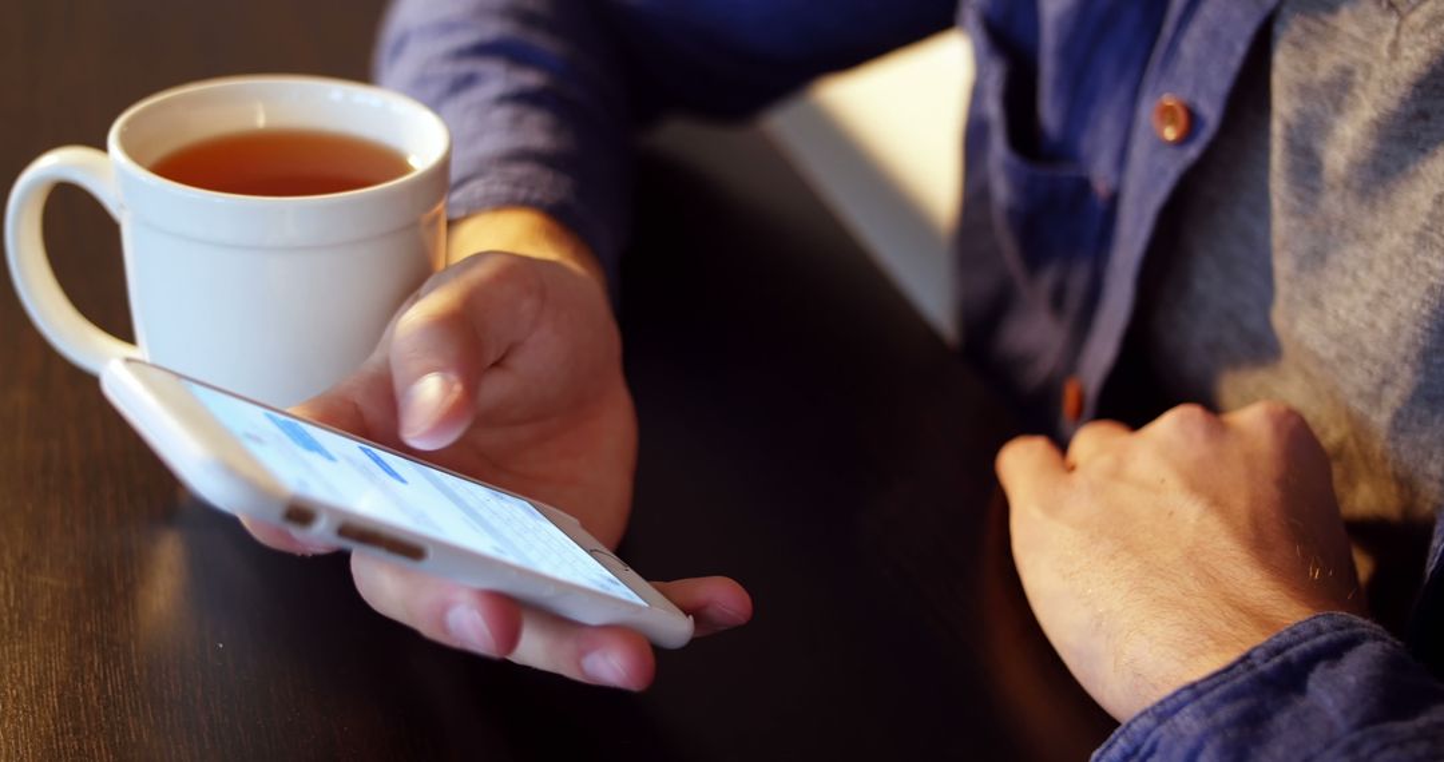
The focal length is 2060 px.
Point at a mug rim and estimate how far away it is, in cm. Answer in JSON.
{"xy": [273, 79], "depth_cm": 55.5}
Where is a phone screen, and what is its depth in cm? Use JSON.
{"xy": [408, 493], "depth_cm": 45.3}
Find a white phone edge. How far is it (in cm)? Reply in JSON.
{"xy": [392, 544], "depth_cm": 41.3}
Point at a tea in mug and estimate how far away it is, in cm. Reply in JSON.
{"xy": [284, 162], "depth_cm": 54.4}
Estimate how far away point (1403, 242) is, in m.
0.593
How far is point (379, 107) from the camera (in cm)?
55.2
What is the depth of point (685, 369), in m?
0.631
